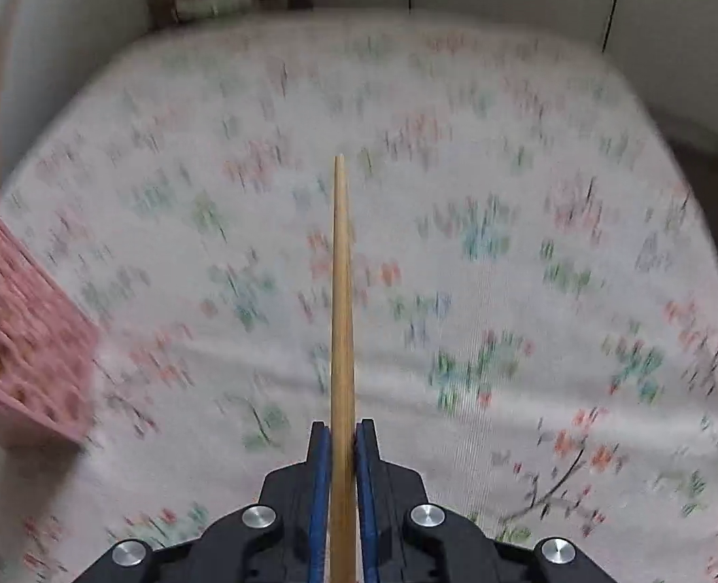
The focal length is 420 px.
### Would you say the point at 458,435 or the point at 35,107 is farther from the camera?
point at 35,107

### Judge whether the point at 52,82 lies more than 250 mm away from the camera.
yes

### Judging from the image, how far is the point at 378,198 from the point at 187,422 in mm? Digits only.
155

